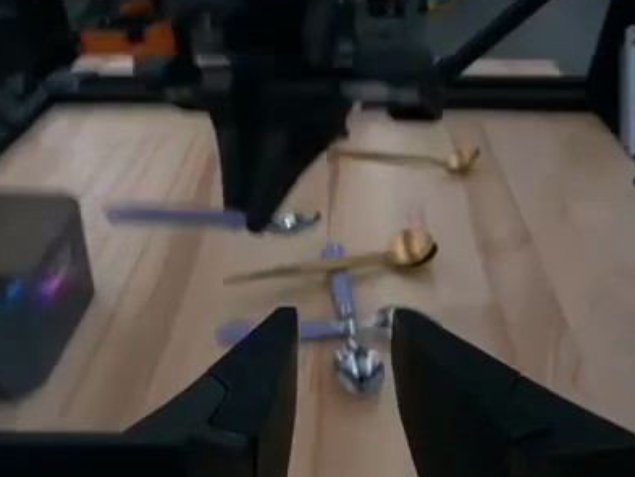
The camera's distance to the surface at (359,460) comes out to 0.309 m.
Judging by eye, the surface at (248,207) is 0.283 m from the camera.
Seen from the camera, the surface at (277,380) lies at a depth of 0.074 m.
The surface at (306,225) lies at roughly 0.492 m from the camera.
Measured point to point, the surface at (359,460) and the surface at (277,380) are 0.262 m apart.
